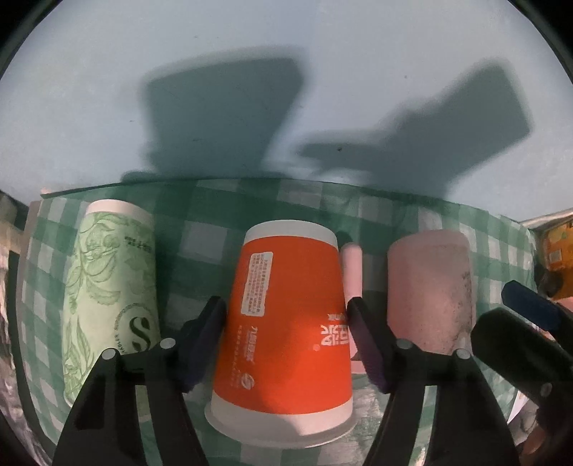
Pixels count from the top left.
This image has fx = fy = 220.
[request] Tell me by how much the point at column 395, row 125 is farther from the camera than the point at column 162, row 87. A rough figure will do.
[reply] Around 1 inch, I think.
[request] Estimate how far from the lens the point at column 226, row 106 is. A rough figure will do.
[reply] Close to 4 inches.
[request] need distance the point at column 395, row 125 to the point at column 290, row 277
A rough figure will do.
[reply] My estimate is 4 inches.
[request] How far does the point at column 226, row 106 sit from the point at column 361, row 300? A rough figure will do.
[reply] Somewhere around 5 inches.
[request] Please report the distance between the lens and the point at column 361, row 300. A rough figure will do.
[reply] Estimated at 4 inches.
[request] Can you tell how far the point at column 268, row 317 is from the camera? A rough figure will do.
[reply] The depth is 3 inches.
[request] Where along the depth axis is the point at column 290, row 277, counting from the camera? A rough figure will do.
[reply] 4 inches from the camera.
[request] depth from camera for the point at column 185, row 89
A rough figure will do.
[reply] 3 inches.
